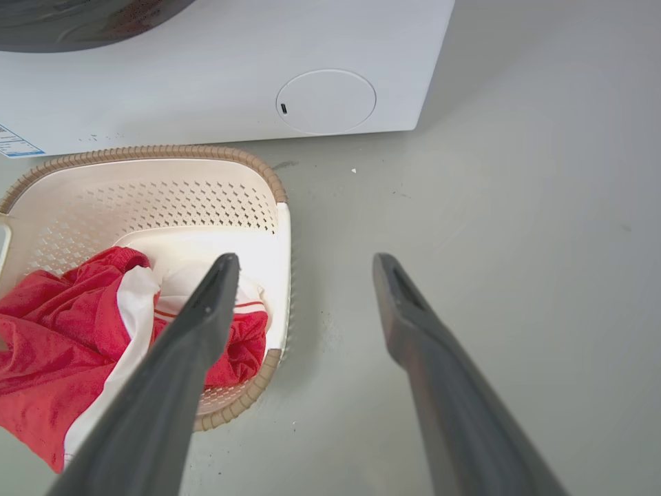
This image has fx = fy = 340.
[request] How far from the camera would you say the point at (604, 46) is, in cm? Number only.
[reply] 49.9
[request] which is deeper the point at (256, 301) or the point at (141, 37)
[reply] point at (256, 301)
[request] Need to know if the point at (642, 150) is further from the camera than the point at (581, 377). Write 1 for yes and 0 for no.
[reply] 1
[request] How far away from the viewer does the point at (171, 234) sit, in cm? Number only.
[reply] 44.5
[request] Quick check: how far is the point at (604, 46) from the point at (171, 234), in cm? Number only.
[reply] 66.4
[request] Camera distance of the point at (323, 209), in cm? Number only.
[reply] 45.6
